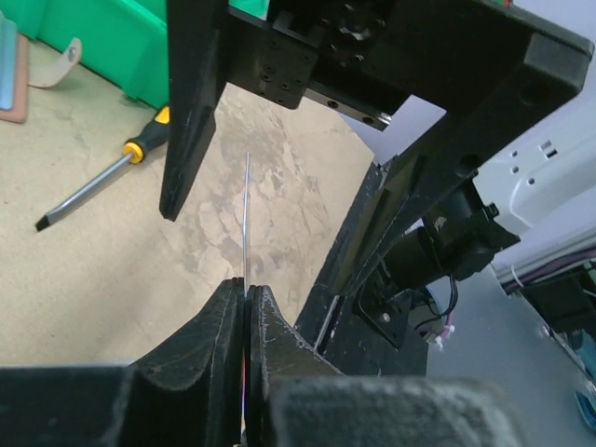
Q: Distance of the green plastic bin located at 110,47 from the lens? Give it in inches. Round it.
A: Roughly 13 in
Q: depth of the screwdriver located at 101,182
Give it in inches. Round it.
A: Roughly 11 in
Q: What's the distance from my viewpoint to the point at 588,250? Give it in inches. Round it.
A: Roughly 27 in
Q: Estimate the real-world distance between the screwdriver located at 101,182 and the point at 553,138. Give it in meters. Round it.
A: Roughly 0.37 m
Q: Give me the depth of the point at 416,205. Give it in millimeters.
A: Roughly 166 mm
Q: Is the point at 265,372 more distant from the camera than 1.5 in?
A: Yes
